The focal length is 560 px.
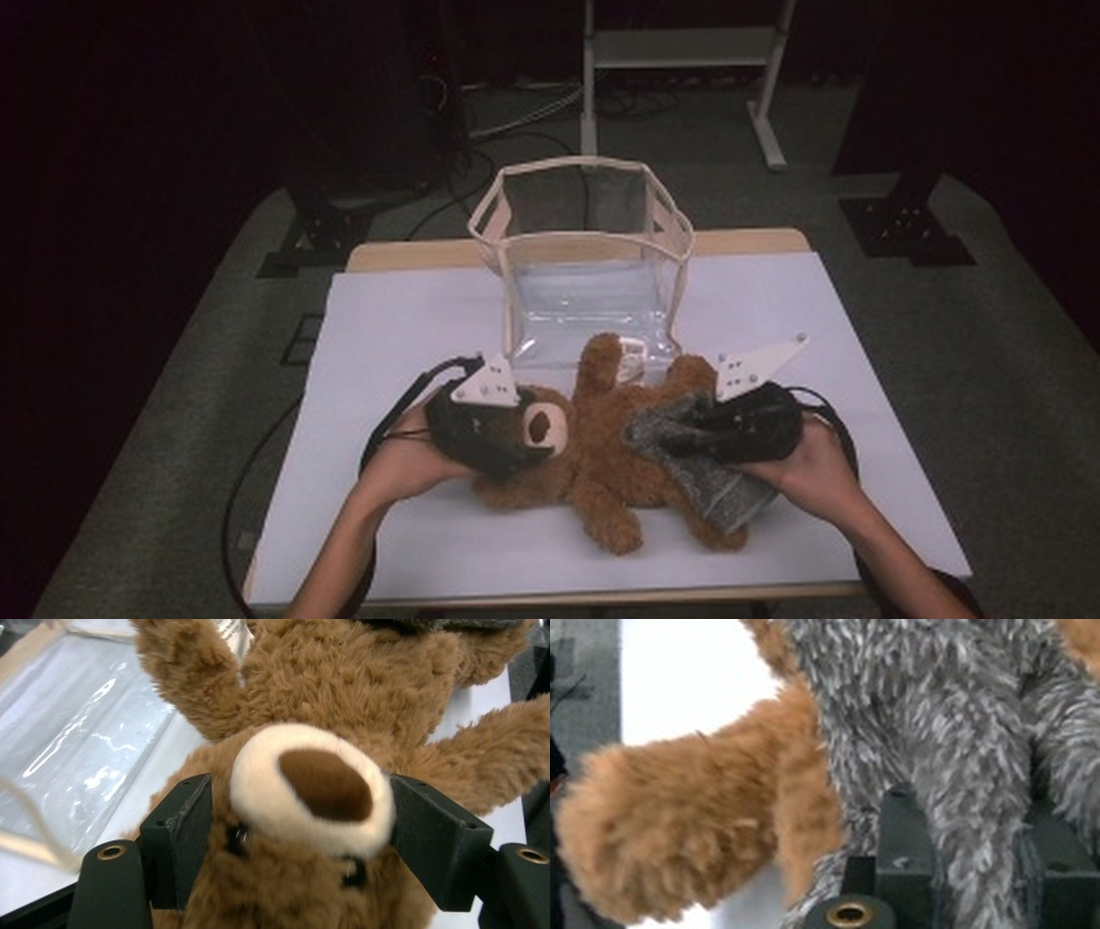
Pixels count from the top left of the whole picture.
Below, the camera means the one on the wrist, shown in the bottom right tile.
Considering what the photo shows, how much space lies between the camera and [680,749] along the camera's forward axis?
0.583 feet

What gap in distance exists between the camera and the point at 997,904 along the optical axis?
73 mm

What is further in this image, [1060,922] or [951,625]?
[951,625]

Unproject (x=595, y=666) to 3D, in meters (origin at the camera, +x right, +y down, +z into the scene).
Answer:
(-0.542, -0.256, 1.439)

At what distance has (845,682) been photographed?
104 millimetres

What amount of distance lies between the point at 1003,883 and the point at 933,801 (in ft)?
0.06

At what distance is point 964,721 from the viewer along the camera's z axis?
8.9cm

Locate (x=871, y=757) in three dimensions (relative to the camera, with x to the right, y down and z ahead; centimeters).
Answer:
(0.9, -0.3, 10.2)

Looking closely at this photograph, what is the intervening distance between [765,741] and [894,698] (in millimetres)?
83

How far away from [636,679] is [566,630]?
1.40m

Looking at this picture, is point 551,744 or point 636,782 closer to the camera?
point 636,782

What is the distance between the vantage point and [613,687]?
1383 millimetres

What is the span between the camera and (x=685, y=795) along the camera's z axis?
17.3 cm

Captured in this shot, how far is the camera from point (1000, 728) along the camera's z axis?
3.46 inches

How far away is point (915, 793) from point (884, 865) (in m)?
0.02

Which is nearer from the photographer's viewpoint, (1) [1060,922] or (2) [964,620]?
(1) [1060,922]

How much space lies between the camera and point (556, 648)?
1519 millimetres
